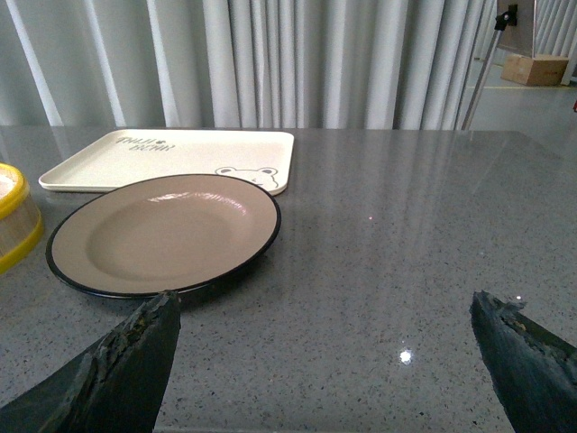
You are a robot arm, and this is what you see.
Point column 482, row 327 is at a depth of 96 millimetres.
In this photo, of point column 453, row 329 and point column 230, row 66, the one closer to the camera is point column 453, row 329.
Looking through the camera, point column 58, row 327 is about 308 millimetres away.
